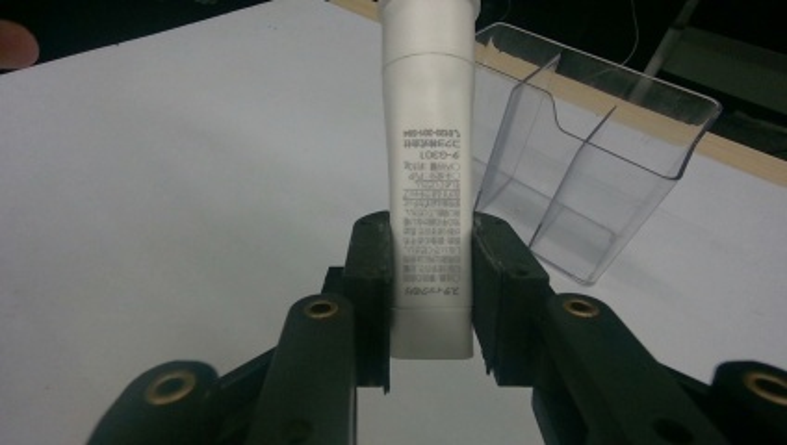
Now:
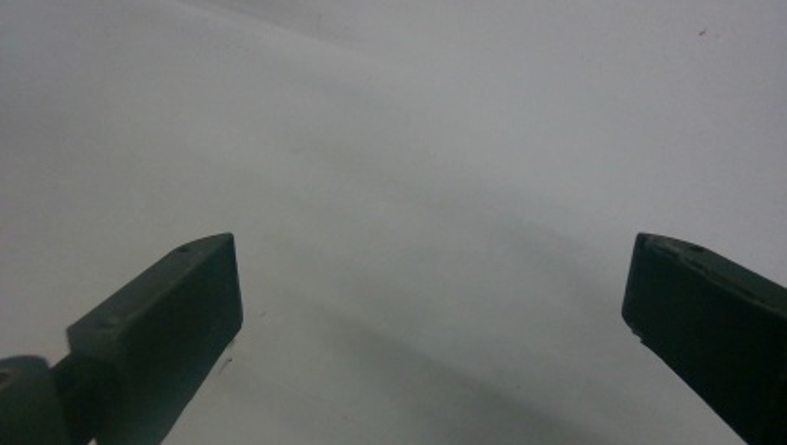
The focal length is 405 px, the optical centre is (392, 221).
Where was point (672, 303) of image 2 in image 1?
on the gripper
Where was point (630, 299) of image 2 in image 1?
on the gripper
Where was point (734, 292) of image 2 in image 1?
on the gripper
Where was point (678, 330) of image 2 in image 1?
on the gripper
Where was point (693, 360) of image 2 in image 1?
on the gripper
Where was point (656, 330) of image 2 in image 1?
on the gripper
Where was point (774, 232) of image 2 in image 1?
out of view
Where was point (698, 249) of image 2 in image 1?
on the gripper
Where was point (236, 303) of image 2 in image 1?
on the gripper
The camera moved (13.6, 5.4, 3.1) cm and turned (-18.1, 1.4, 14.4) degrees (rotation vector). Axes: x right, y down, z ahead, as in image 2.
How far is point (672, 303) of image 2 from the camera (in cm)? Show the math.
In image 1: it moves with the camera, so can't triangulate
Estimated depth ≈ 7.9 cm
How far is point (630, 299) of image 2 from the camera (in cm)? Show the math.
In image 1: it moves with the camera, so can't triangulate
Estimated depth ≈ 9.1 cm
